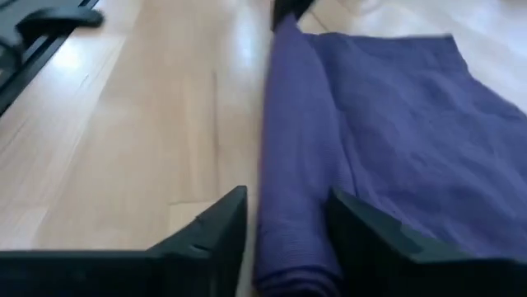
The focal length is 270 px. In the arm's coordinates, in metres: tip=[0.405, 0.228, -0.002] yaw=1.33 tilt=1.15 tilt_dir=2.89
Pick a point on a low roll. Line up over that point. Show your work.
Low roll: pixel (290, 165)
Going straight down, the gripper lands at: (290, 194)
Error right in the image ≈ 0.001 m
Error up in the image ≈ 0.016 m
Image right, in the arm's axes = (cos(yaw), sin(yaw)) = (cos(1.33), sin(1.33)) = (0.238, 0.971)
Image up, in the arm's axes = (-sin(yaw), cos(yaw)) = (-0.971, 0.238)
Move = error right * image right + error up * image up = 0.001 * (0.238, 0.971) + 0.016 * (-0.971, 0.238) = (-0.015, 0.005) m
New position = tip + move = (0.405, 0.228) + (-0.015, 0.005) = (0.390, 0.233) m
Distance to move = sqrt((-0.015)^2 + 0.005^2) = 0.016 m
Lined up to begin with (within 0.02 m)? 0.016 < 0.02, so yes
